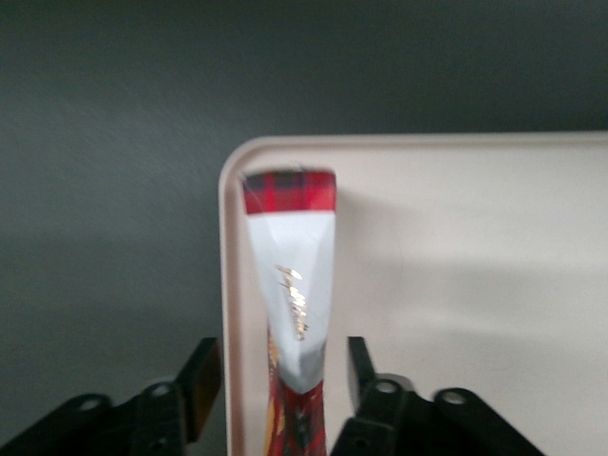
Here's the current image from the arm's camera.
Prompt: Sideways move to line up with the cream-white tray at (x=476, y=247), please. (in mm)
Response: 130 right

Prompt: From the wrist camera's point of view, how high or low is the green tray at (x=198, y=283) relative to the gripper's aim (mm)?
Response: green tray not found

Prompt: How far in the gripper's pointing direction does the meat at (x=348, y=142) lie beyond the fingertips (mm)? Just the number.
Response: meat not found

